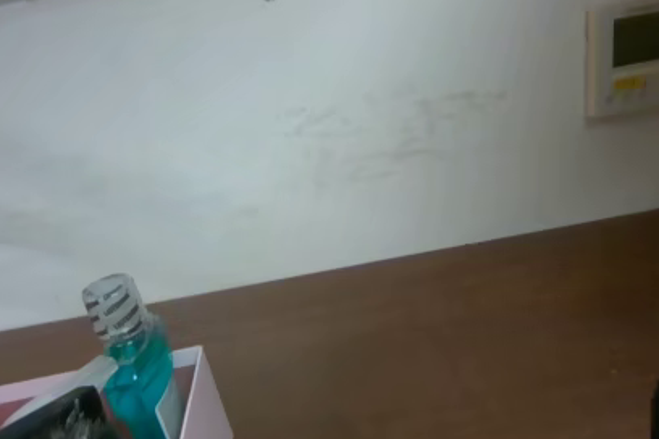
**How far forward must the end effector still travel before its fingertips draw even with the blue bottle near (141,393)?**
Approximately 17.6 cm.

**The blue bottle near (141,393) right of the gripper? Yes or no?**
no

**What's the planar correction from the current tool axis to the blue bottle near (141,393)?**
Left: 13.4 cm, down: 15.8 cm.

